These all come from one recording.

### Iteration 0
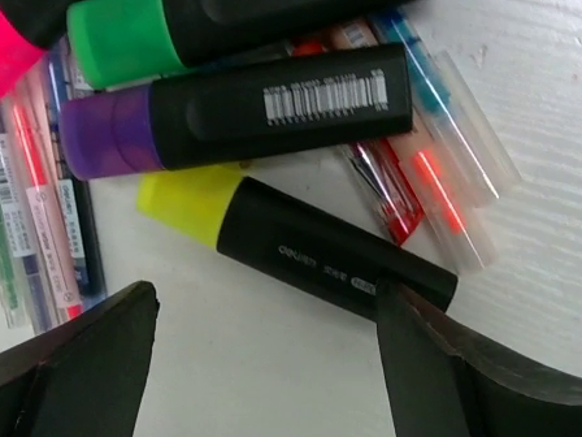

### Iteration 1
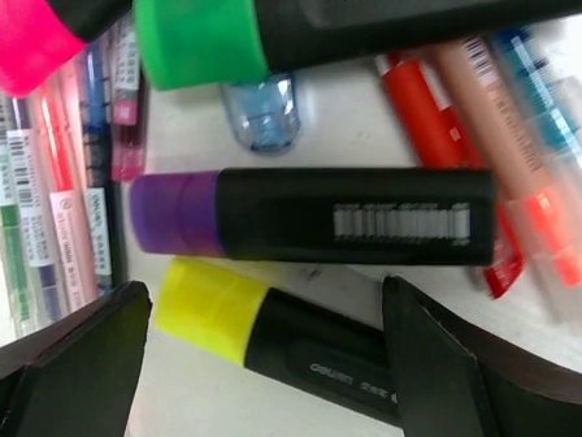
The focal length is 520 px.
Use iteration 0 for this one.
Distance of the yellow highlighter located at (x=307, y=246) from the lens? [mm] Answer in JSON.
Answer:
{"answer_mm": 157}
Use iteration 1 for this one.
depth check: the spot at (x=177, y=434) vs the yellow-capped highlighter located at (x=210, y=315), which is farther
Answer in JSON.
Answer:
{"answer": "spot at (x=177, y=434)"}
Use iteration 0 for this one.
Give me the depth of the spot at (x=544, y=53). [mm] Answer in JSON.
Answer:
{"answer_mm": 141}
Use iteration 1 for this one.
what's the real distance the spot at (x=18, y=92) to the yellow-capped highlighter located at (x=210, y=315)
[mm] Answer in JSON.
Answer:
{"answer_mm": 90}
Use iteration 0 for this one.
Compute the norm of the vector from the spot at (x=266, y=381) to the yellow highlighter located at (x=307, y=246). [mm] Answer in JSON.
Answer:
{"answer_mm": 62}
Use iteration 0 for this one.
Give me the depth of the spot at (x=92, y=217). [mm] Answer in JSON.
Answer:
{"answer_mm": 196}
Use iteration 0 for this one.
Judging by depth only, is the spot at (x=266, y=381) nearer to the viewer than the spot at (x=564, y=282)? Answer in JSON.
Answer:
{"answer": false}
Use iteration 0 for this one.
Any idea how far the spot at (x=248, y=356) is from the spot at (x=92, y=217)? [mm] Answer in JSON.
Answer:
{"answer_mm": 80}
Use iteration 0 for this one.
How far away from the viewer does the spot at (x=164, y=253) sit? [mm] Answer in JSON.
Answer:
{"answer_mm": 190}
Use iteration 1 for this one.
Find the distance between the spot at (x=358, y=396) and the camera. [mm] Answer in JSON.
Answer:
{"answer_mm": 146}
